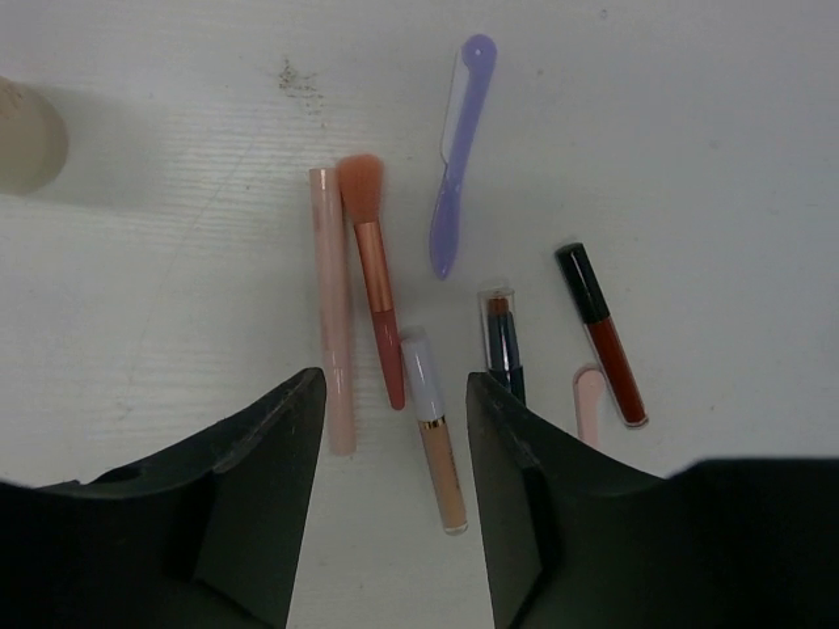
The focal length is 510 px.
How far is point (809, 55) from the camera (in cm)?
24.7
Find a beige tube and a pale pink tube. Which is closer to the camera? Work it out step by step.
Beige tube: at (33, 134), depth ≈ 17.7 cm
Pale pink tube: at (333, 274), depth ≈ 22.3 cm
Compare the depths: 17.7 < 22.3
Answer: beige tube
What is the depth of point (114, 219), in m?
0.207
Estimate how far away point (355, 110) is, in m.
0.215
